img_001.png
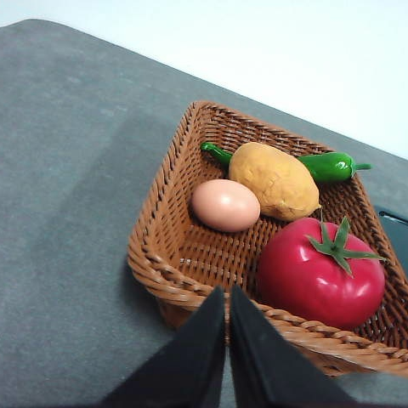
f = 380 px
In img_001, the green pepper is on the right.
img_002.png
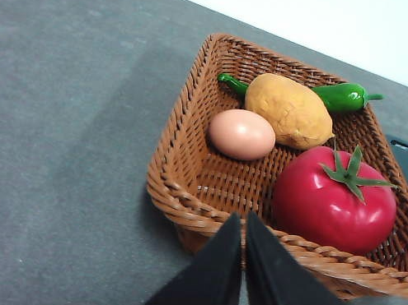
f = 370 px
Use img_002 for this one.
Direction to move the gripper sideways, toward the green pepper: right.
